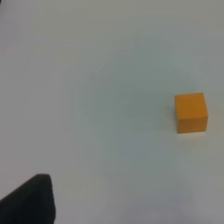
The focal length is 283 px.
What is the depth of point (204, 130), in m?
0.38
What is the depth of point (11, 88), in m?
0.46
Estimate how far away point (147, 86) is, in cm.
43.9
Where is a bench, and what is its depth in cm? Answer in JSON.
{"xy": [94, 93], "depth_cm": 43.8}
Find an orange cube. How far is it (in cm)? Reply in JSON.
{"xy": [190, 112], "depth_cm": 36.2}
